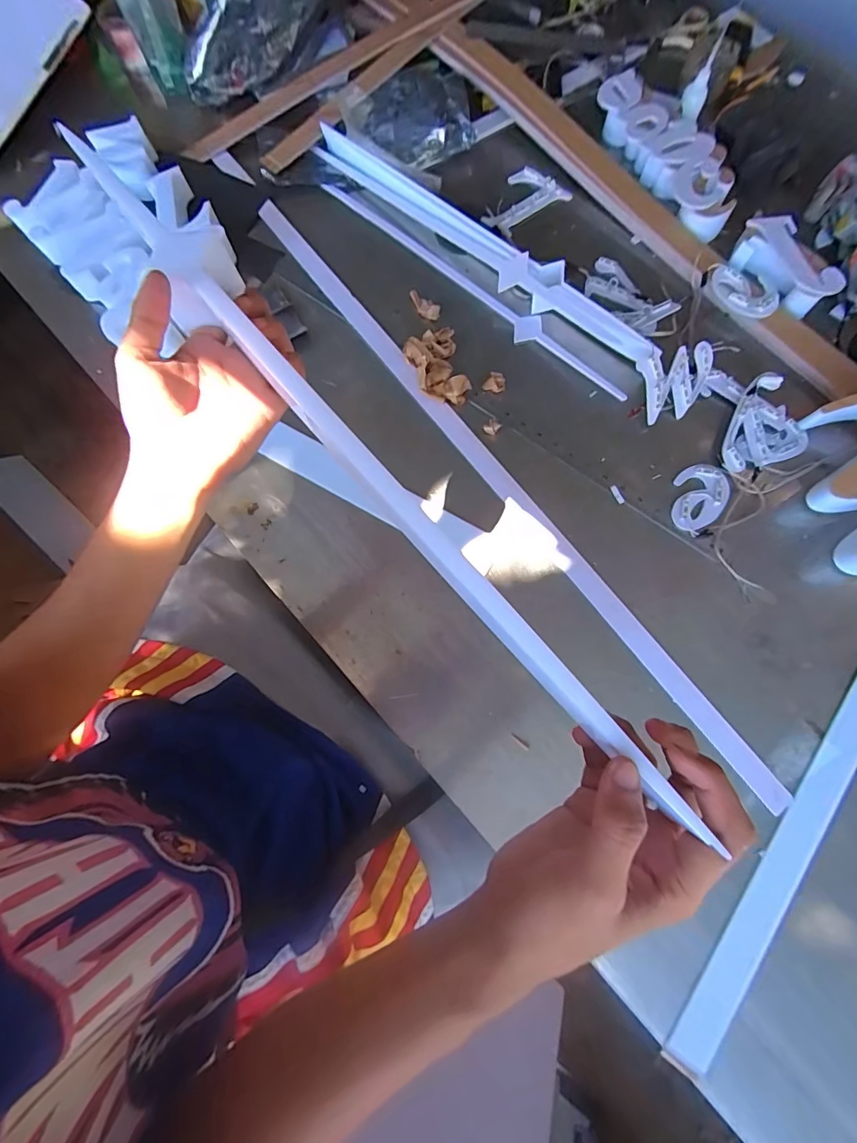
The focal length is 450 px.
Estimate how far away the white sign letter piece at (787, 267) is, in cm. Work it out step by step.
Edge pixels: (747, 221), (837, 294)
True size ~ 15.6 cm
Apparent size = sqrt((837 - 747)**2 + (294 - 221)**2) = 116 px
Depth = focal length * true size / apparent size = 450 * 15.6 / 116 = 60.5 cm
